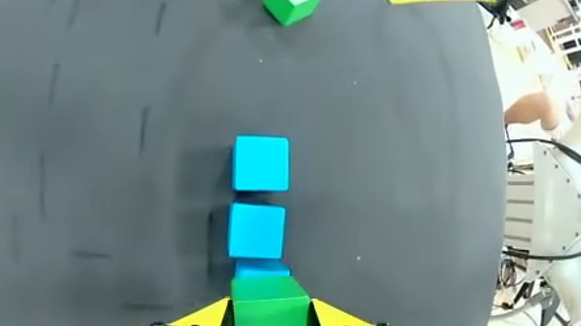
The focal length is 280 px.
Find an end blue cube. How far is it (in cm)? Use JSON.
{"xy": [262, 158], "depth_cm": 15.5}
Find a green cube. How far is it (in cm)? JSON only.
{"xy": [291, 0], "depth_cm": 15.5}
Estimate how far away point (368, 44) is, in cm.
20.1
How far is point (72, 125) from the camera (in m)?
0.157
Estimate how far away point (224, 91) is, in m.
0.179
